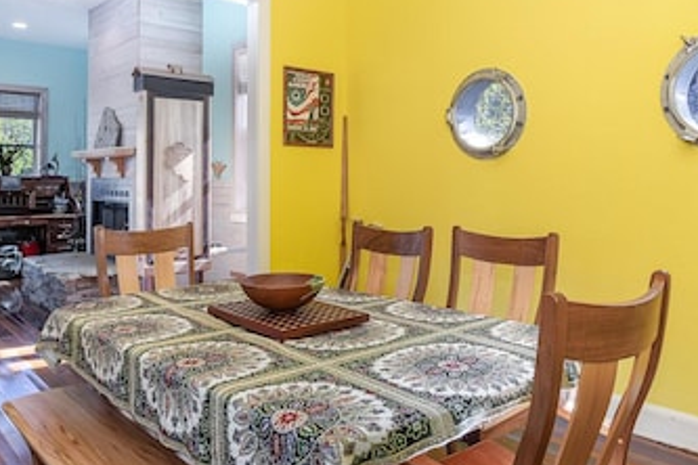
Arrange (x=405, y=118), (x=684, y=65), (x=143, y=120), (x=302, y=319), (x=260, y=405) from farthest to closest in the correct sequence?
(x=143, y=120)
(x=405, y=118)
(x=684, y=65)
(x=302, y=319)
(x=260, y=405)

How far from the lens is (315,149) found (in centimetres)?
379

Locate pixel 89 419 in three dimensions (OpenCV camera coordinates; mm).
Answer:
(-767, 544, 1769)

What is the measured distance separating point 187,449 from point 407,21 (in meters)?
2.86

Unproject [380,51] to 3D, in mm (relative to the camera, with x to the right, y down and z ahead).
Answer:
(192, -1147, 3637)

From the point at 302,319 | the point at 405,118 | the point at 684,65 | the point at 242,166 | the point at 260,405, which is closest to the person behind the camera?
the point at 260,405

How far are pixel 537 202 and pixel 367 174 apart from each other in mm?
1213

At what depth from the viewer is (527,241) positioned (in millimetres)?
2155

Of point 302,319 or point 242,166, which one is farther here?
point 242,166

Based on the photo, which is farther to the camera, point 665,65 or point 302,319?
point 665,65

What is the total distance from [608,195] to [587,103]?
1.41 feet

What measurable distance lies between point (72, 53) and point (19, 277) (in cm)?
350

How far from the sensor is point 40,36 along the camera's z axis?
7270mm

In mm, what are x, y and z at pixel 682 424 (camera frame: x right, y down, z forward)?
(1364, 776, 2544)

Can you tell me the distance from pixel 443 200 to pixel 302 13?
4.88 ft

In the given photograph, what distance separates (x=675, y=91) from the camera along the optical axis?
94.4 inches

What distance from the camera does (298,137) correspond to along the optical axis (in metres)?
3.67

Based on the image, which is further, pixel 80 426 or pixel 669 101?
pixel 669 101

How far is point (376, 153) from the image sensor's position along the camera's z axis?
3725mm

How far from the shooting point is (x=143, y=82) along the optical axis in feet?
16.9

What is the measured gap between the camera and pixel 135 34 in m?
5.24

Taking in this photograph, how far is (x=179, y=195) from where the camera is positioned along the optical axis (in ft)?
18.1

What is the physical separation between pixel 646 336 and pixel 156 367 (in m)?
1.04
